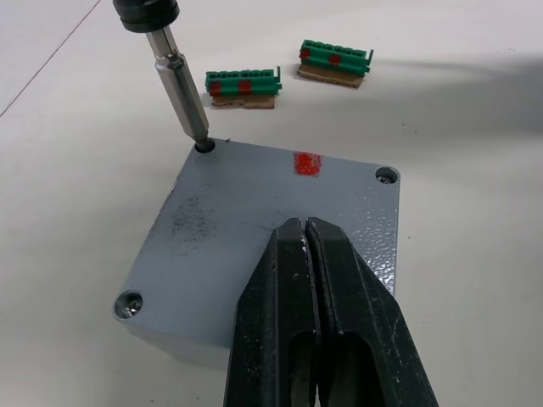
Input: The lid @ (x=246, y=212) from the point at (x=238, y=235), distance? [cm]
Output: 0.9 cm.
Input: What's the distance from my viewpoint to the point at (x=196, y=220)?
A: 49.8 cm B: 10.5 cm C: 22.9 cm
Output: B
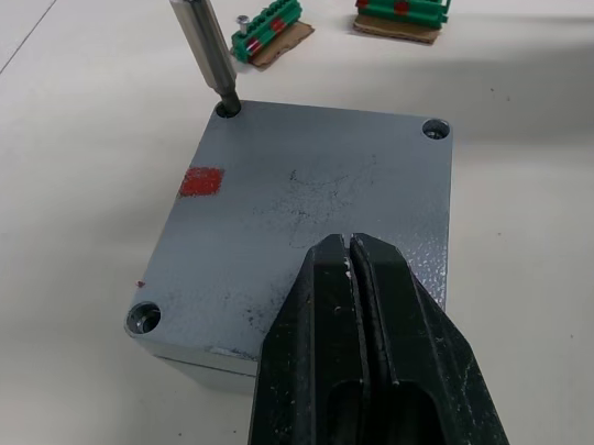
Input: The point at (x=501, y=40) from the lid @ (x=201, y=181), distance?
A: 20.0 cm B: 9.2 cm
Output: A
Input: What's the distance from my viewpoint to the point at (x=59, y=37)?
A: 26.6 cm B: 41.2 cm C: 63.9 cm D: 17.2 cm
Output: A
